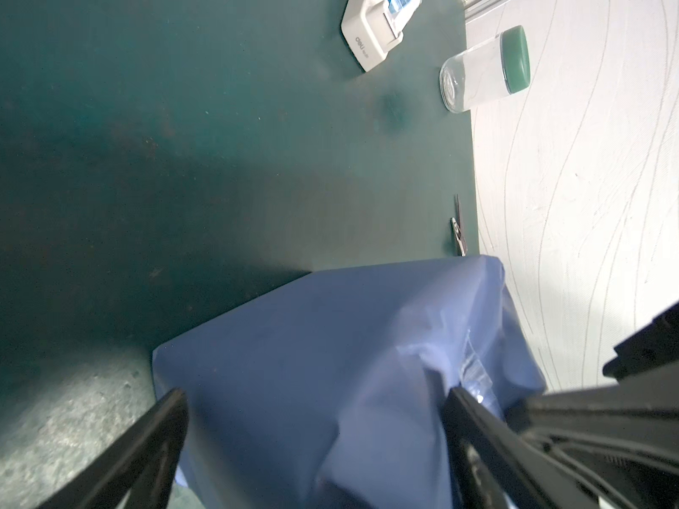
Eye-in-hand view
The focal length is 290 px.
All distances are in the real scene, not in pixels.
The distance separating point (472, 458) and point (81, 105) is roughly 199 millimetres.
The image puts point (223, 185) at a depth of 172 millimetres.
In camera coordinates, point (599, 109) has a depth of 544 millimetres.
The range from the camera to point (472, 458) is 88 millimetres.
